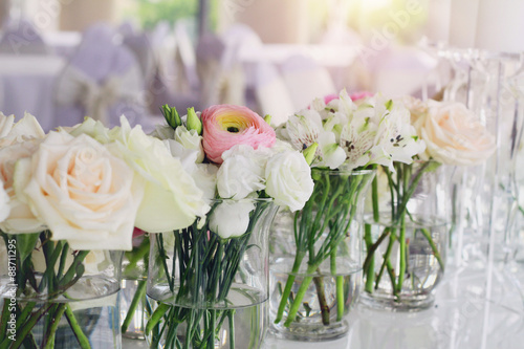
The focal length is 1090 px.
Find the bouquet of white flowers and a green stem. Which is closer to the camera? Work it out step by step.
Bouquet of white flowers: at (337, 197), depth ~ 89.8 cm
Green stem: at (401, 255), depth ~ 100.5 cm
Compare the depths: 89.8 < 100.5
Closer to the camera: bouquet of white flowers
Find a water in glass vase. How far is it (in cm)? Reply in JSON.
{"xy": [223, 332], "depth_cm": 77.9}
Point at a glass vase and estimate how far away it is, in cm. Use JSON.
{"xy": [319, 259], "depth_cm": 90.2}
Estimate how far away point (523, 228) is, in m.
1.17
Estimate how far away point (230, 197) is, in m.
0.75
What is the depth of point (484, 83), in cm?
117.0
